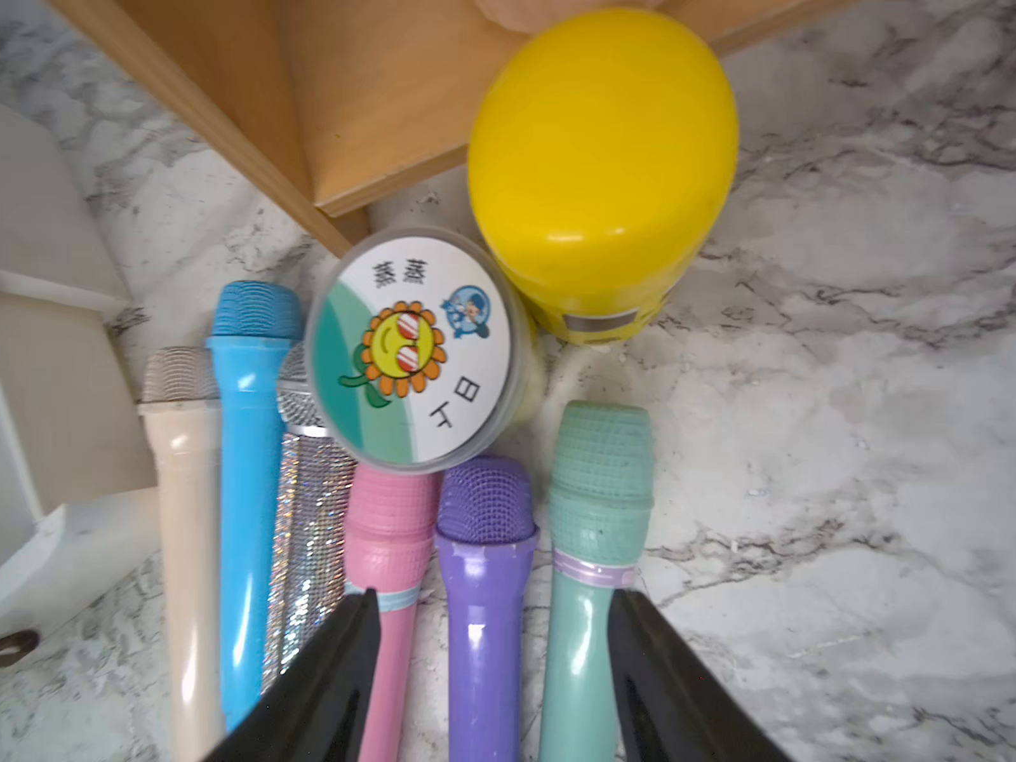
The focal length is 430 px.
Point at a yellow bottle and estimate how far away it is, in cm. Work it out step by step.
Pixel: (602, 147)
Endpoints: (486, 95), (706, 235)
Size in pixels = sqrt((706 - 486)**2 + (235 - 95)**2) = 261 px
Physical size ~ 7.0 cm
Depth = focal length * physical size / size in pixels = 430 * 7.0 / 261 = 11.5 cm
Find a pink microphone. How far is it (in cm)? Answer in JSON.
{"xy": [391, 509], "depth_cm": 19.7}
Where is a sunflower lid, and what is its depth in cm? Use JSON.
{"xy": [416, 340], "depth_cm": 15.1}
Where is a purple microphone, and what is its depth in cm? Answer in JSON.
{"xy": [484, 525], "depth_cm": 18.4}
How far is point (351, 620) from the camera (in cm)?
8.4
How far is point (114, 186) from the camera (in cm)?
31.6
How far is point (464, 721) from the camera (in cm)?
19.0
